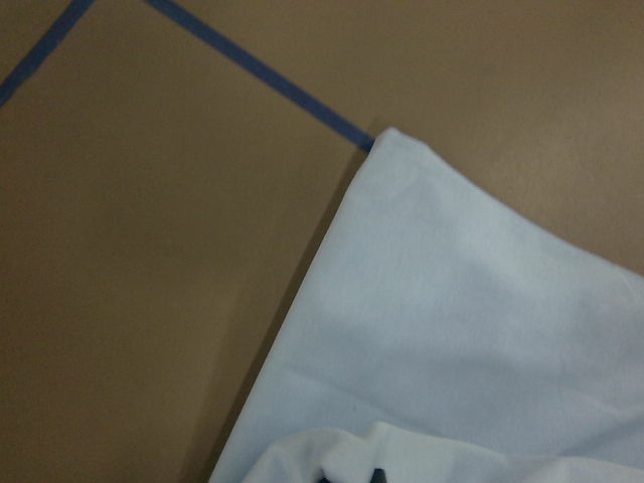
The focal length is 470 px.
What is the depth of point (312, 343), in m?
0.261
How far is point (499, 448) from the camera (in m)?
0.269
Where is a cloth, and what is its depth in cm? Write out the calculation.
Pixel: (444, 319)
Endpoints: (418, 141), (429, 432)
Apparent size = sqrt((429 - 418)^2 + (432 - 141)^2) = 291 px
Actual size: about 17.2 cm
Depth = focal length * actual size / apparent size = 470 * 17.2 / 291 = 27.8 cm
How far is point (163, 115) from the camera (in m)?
0.269
